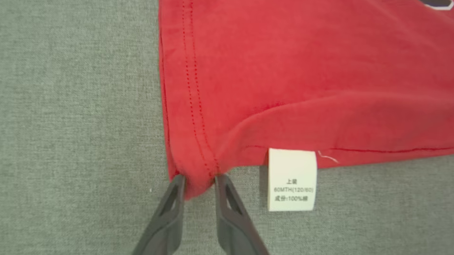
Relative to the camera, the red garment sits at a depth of 13.5 cm.
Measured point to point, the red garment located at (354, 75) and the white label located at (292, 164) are 7.0 cm apart.
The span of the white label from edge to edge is 2.5 cm.
